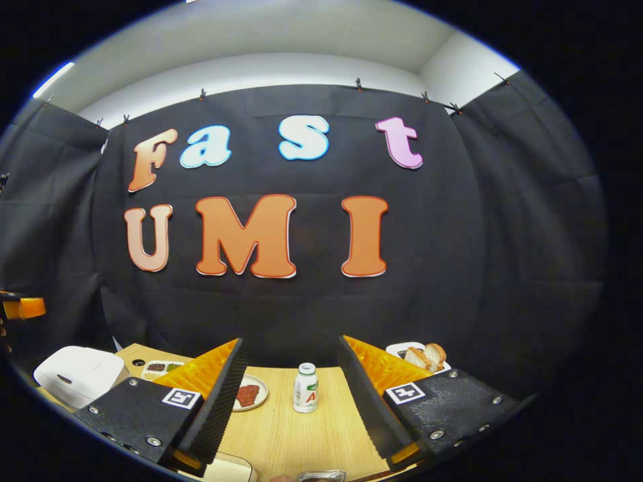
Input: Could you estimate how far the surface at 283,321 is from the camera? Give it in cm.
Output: 73.4 centimeters
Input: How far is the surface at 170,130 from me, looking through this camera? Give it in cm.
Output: 66.7 centimeters
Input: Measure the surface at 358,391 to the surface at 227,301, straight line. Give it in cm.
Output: 74.7 centimeters
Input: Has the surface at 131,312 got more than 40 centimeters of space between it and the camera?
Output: yes
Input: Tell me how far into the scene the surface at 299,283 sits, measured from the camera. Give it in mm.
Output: 740 millimeters
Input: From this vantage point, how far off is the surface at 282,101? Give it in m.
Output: 0.726 meters
